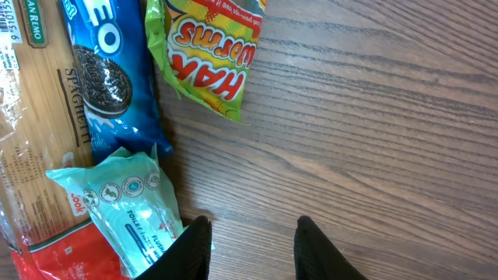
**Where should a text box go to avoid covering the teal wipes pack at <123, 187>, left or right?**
right

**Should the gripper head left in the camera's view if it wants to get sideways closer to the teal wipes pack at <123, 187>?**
yes

